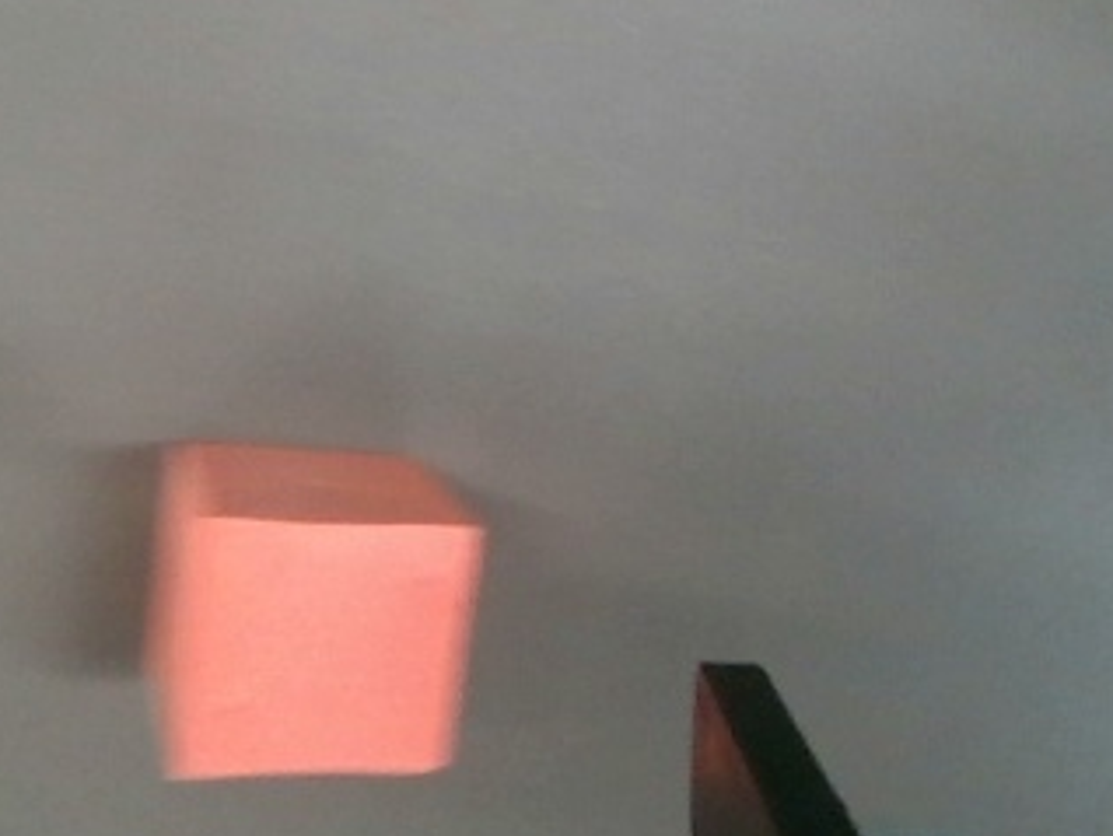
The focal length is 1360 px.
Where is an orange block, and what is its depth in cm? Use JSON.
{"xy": [316, 571], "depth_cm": 28.5}
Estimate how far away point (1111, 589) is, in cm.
40.8
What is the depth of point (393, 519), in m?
0.293
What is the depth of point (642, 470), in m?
0.375
